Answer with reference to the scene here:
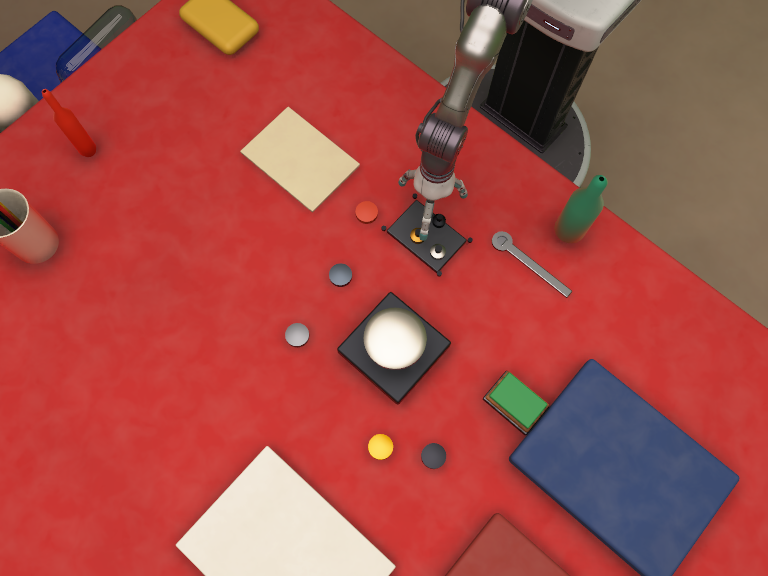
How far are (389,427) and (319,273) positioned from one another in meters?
0.320

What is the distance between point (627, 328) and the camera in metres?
1.372

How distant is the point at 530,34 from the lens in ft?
5.705

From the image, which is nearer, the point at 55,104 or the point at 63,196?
the point at 55,104

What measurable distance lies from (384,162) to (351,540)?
2.371 ft

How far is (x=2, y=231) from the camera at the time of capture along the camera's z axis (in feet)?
4.454

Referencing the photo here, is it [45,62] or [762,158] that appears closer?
[45,62]

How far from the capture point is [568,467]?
125.5cm

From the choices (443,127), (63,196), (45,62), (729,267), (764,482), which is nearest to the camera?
(443,127)

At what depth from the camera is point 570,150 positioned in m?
2.077

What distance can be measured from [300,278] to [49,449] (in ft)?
1.758

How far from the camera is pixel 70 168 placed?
1465 mm

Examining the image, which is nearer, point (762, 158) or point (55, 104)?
point (55, 104)

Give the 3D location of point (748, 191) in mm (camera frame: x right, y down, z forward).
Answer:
(1149, -304, 2310)

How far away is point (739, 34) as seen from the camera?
8.202ft

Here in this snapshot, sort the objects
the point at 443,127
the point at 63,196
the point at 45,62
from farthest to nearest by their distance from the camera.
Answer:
the point at 45,62, the point at 63,196, the point at 443,127

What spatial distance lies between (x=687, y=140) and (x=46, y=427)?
2.038m

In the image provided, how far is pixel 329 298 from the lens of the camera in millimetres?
1384

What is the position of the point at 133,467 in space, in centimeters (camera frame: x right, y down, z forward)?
(-43.8, 31.4, 128.1)

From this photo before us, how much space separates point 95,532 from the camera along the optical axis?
124.6 centimetres

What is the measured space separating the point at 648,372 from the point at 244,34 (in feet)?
3.461

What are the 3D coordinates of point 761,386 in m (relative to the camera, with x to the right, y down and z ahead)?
(0.690, 0.180, 1.339)

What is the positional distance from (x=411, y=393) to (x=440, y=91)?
2.097 ft
